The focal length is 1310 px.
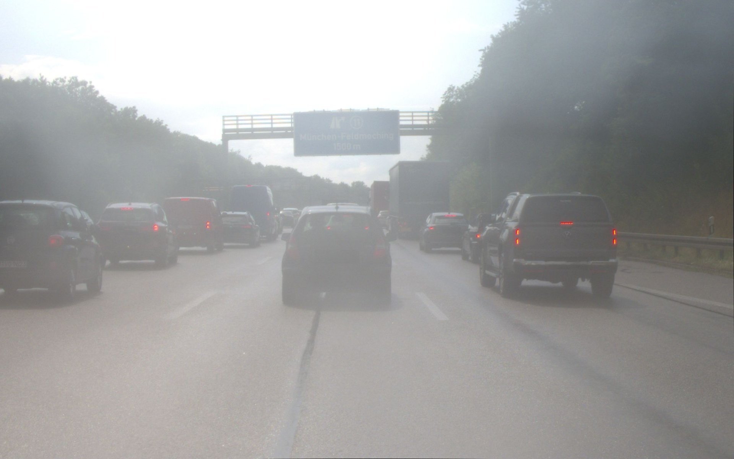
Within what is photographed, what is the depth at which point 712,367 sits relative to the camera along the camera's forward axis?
12709 millimetres

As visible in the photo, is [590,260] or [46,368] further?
[590,260]

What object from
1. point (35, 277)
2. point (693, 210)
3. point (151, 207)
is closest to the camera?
point (35, 277)

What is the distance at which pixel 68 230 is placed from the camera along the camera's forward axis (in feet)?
67.3

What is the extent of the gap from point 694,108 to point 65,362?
144 feet

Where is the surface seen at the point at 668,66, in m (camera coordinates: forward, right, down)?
(55.58, 12.89, -6.68)

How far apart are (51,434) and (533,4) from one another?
73249mm

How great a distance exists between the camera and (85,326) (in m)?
16.7

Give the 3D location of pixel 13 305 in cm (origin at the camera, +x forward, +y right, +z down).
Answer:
(2003, -537, 122)

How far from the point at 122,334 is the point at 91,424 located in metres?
6.54

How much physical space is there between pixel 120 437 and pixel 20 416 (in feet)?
4.33

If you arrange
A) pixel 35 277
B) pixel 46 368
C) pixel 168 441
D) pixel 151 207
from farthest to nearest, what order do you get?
1. pixel 151 207
2. pixel 35 277
3. pixel 46 368
4. pixel 168 441

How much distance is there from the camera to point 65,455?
8.03 metres

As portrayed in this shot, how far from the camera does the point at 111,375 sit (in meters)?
11.8

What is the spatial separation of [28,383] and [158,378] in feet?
3.79

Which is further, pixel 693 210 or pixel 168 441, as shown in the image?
pixel 693 210

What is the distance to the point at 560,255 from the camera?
2133cm

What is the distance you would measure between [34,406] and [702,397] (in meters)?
5.31

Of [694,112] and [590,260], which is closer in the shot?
[590,260]

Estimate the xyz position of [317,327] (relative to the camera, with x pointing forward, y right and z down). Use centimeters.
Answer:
(1686, -60, 131)

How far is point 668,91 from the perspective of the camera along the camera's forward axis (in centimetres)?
5429

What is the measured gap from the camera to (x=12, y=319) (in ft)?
58.3

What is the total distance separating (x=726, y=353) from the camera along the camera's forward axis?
1382cm
